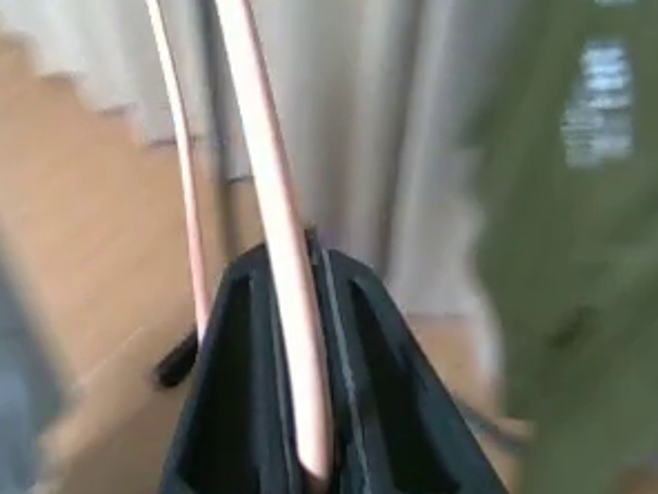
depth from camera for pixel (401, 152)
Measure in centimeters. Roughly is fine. Maybe 104 cm.
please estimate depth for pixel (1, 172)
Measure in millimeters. Maybe 1508 mm.
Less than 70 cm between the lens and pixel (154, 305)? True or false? False
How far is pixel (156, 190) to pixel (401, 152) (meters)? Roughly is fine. The distance is about 0.61 m.
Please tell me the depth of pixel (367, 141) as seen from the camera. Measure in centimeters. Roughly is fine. Around 104 cm.
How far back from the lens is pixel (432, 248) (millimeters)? About 1152 mm from the camera.
